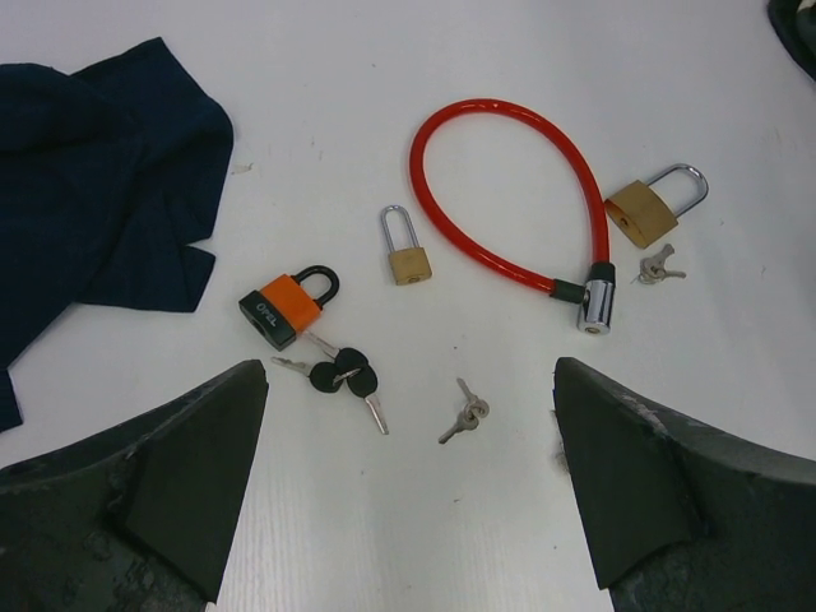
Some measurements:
**Approach-axis distance from fingertips to the small brass padlock at x=409, y=262, please. Report lengths in metres.**
approx. 0.199 m

**Which way is the orange-and-black padlock at x=282, y=309 from the fingertips, left or right, and how far? Report lengths in metres.**
0.092 m to the left

**How far apart are the fingertips and the navy cloth at x=117, y=147? Report lengths in metres.**
approx. 0.358 m

**Range to the orange-and-black padlock at x=282, y=309? Report lengths in metres.**
approx. 0.357 m

